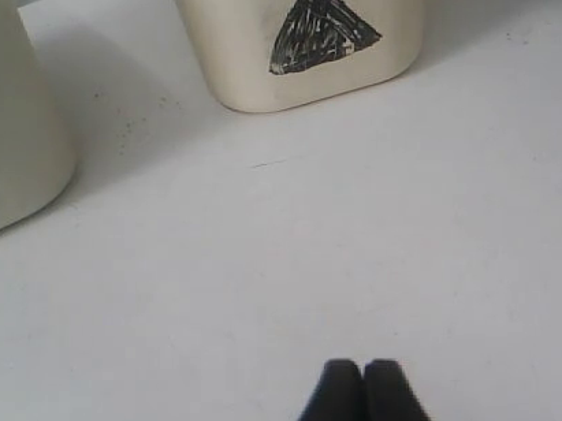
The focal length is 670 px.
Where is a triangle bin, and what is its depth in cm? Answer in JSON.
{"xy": [328, 28], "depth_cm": 42.3}
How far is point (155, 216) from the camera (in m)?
0.388
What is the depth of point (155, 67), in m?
0.537
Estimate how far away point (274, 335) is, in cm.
30.7
